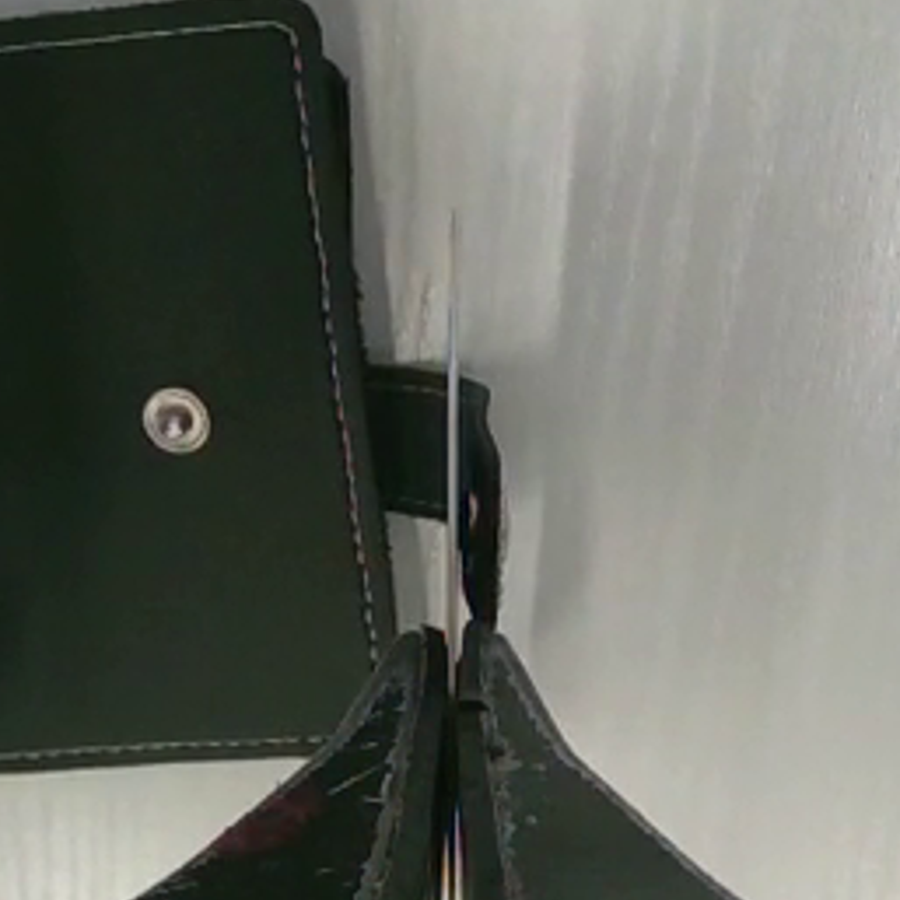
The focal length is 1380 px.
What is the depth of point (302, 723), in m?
0.197
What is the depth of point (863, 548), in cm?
19.1
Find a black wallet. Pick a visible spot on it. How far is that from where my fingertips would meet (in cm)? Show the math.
Where the fingertips would meet: pixel (455, 660), depth ≈ 14.9 cm
Black wallet: pixel (113, 425), depth ≈ 18.4 cm
Ahead = object depth - fingertip depth = 18.4 - 14.9 = 3.5 cm
Right of the fingertips ≈ -4.7 cm
Down from the fingertips ≈ -2.7 cm
Total distance = √(ahead² + right² + down²) = √(3.5² + (-4.7)² + (-2.7)²) = 6.5 cm
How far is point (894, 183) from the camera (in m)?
0.172
